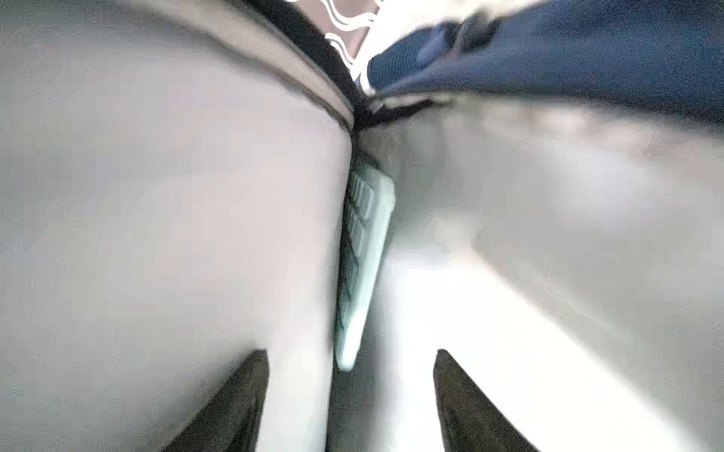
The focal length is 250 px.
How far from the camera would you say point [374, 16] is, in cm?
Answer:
32 centimetres, roughly.
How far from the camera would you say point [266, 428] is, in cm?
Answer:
10 centimetres, roughly.
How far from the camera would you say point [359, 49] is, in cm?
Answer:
35 centimetres, roughly.
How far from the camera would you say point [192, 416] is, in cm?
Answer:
7 centimetres, roughly.
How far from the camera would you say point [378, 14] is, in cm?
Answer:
32 centimetres, roughly.
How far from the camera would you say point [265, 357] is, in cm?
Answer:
9 centimetres, roughly.
